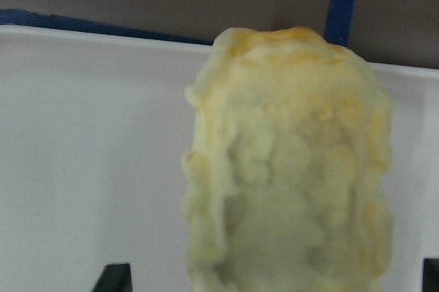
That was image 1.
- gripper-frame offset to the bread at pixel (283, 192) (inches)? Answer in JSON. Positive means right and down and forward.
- {"right_in": 0.1, "down_in": -1.2, "forward_in": -0.4}
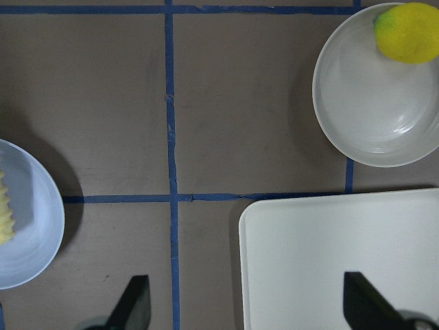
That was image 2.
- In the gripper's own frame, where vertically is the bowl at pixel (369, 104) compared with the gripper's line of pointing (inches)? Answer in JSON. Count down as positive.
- {"down_in": -4.3}
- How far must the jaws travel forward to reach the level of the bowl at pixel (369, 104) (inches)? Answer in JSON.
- {"result_in": 10.7}
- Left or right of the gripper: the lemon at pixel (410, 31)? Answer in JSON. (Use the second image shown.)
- {"result": "right"}
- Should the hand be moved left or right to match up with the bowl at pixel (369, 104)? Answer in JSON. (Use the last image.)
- {"result": "right"}
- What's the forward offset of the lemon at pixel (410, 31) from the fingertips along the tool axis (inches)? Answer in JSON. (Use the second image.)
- {"result_in": 8.4}
